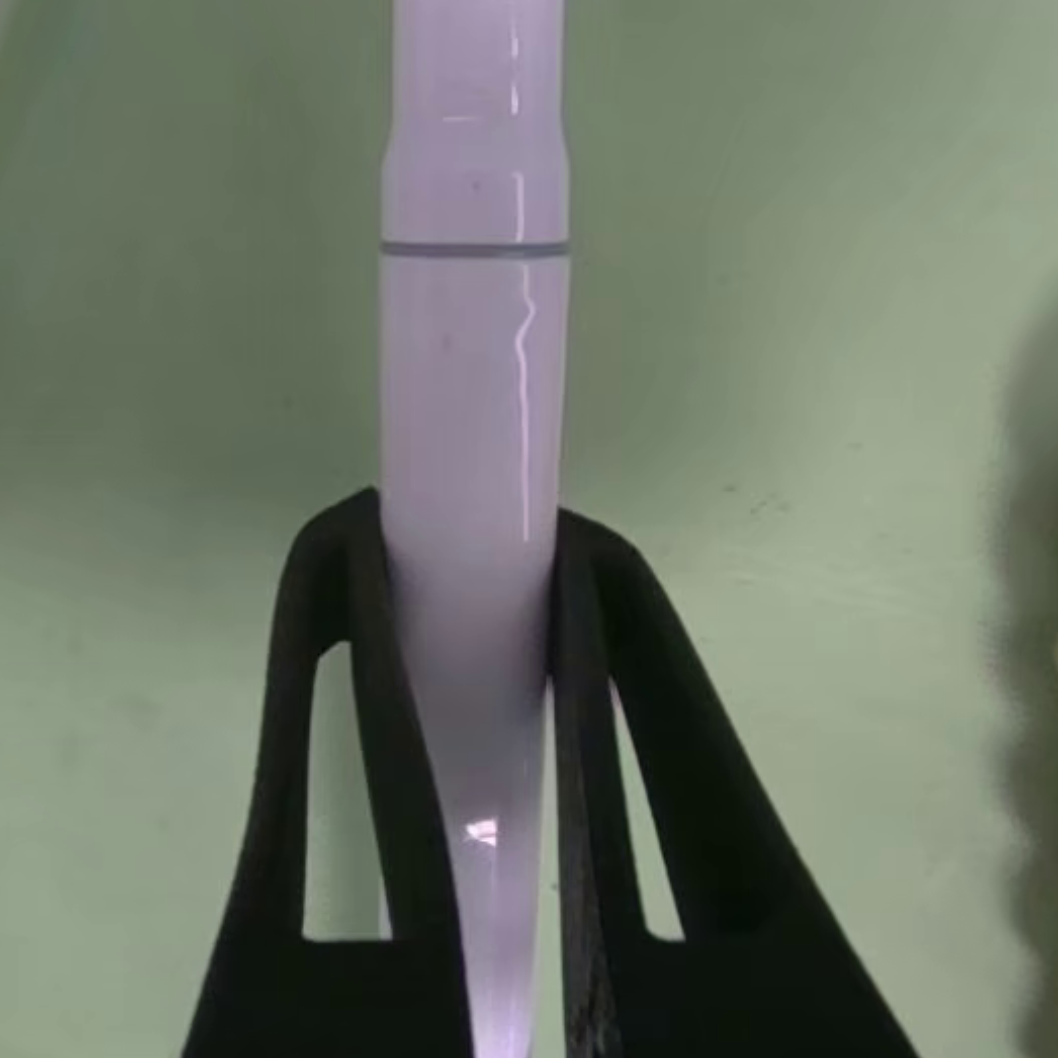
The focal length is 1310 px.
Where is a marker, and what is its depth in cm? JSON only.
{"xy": [472, 150], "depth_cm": 12.6}
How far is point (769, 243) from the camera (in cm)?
14.6
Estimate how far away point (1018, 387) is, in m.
0.15
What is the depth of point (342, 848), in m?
0.17
